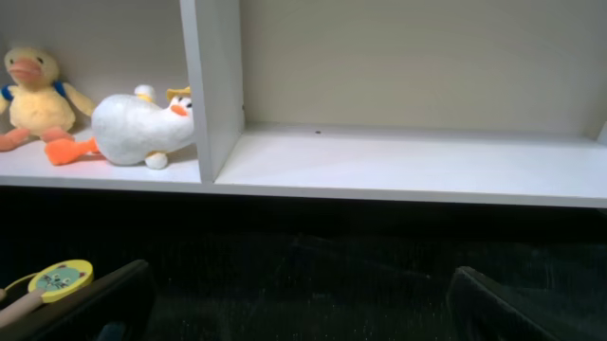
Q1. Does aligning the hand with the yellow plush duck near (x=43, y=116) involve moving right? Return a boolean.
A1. false

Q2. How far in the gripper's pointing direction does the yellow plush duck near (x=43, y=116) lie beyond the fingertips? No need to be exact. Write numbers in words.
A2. two hundred eighty-eight millimetres

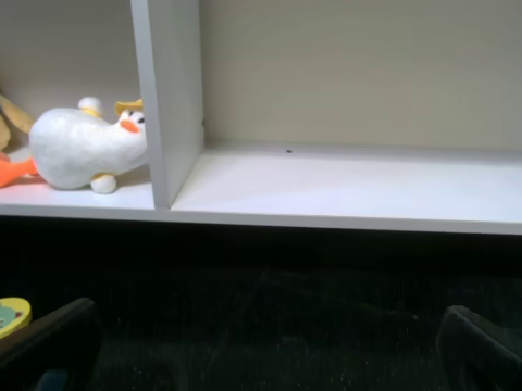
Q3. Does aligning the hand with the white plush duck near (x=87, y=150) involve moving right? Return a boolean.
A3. false

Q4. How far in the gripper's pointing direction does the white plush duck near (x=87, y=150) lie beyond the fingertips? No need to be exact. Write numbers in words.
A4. two hundred twenty-eight millimetres

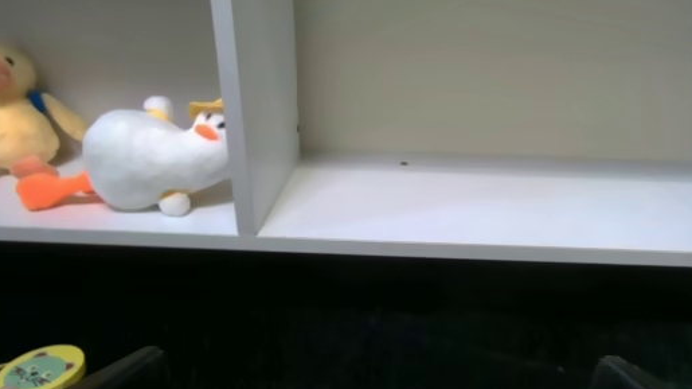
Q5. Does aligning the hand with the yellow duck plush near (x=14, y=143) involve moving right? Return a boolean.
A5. false

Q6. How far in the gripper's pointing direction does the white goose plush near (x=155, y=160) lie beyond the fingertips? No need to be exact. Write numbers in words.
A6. two hundred twenty-eight millimetres

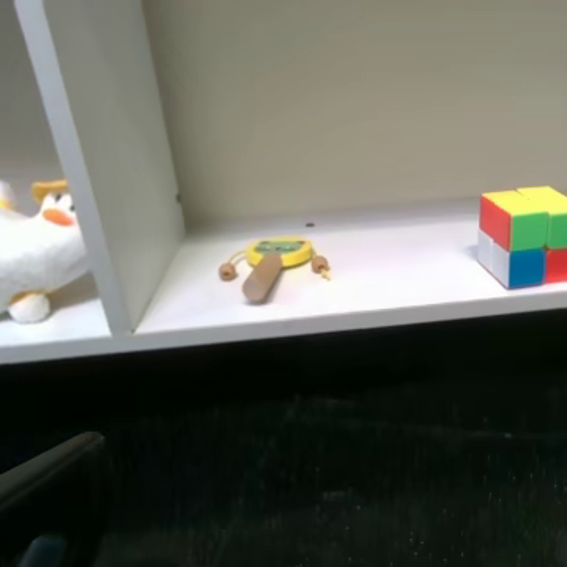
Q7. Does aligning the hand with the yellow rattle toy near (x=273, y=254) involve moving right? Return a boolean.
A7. false

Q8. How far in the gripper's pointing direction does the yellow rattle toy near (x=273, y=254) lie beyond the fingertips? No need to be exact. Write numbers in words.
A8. two hundred seventy-five millimetres

